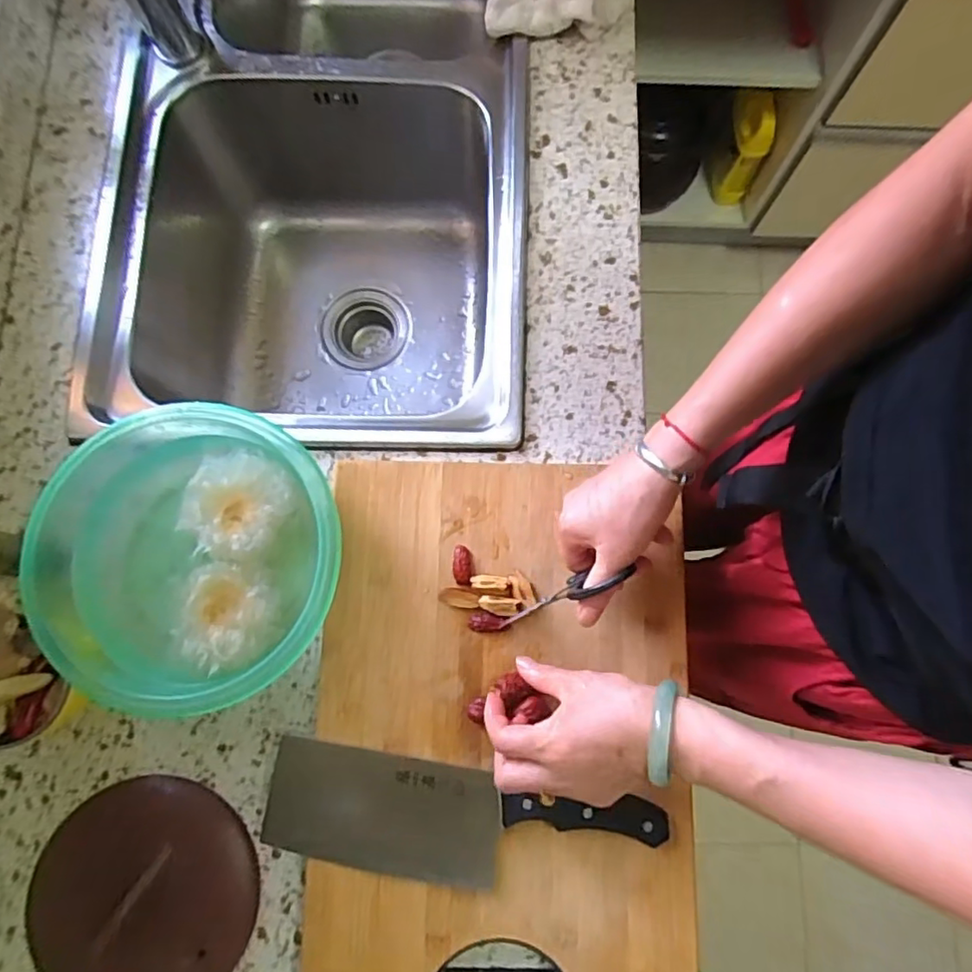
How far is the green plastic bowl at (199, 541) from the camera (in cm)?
47.8
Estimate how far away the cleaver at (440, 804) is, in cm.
45.0
